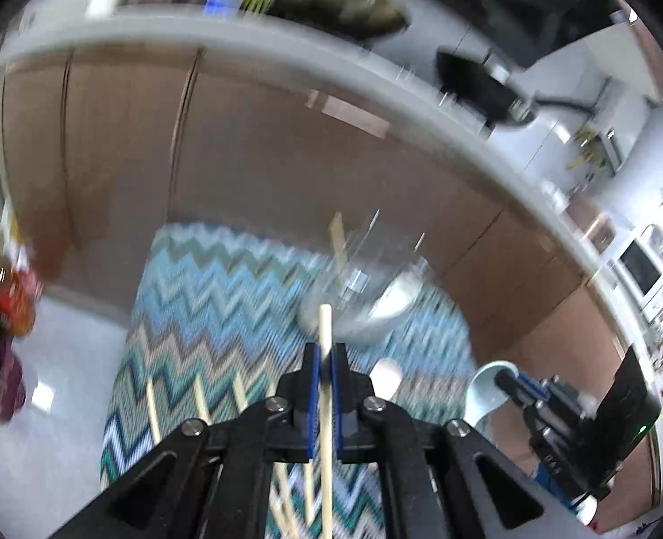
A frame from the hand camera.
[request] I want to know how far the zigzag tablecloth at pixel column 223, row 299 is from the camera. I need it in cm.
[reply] 35.7cm
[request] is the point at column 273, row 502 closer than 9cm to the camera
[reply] no
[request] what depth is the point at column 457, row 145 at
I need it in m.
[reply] 0.356m
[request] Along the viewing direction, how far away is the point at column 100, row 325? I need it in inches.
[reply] 23.6in
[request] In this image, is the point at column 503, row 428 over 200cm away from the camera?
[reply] no
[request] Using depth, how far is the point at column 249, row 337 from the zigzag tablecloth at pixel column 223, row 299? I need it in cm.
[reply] 6.7cm
